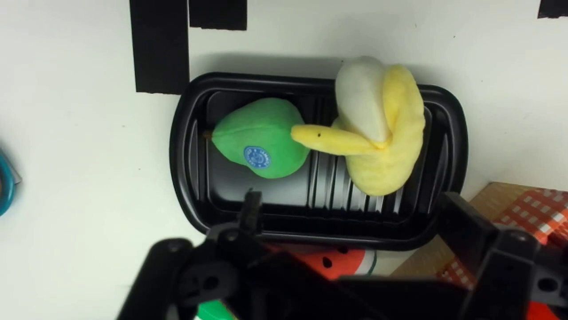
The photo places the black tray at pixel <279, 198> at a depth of 32.5 cm.
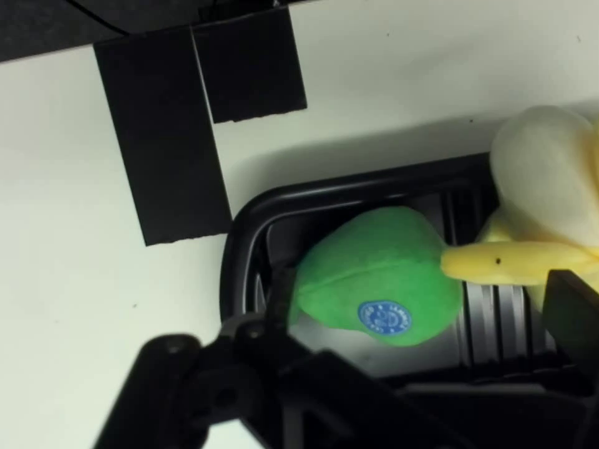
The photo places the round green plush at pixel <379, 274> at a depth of 19.7 cm.
